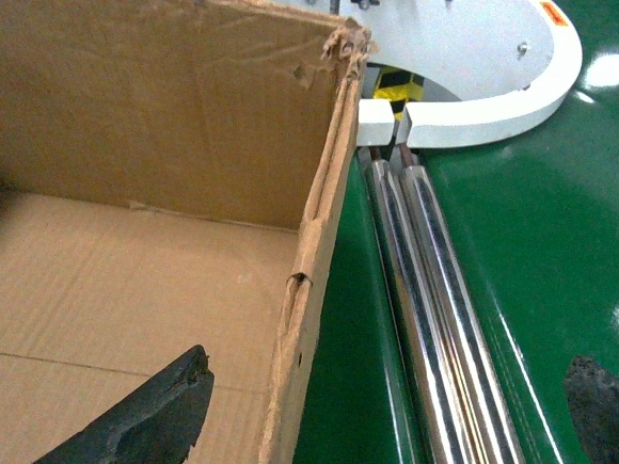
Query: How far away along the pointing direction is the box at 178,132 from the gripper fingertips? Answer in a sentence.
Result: Moving straight along its axis, the tool tip reaches the level of the box at 178,132 after 23.2 cm.
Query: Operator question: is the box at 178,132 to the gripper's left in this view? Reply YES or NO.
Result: YES
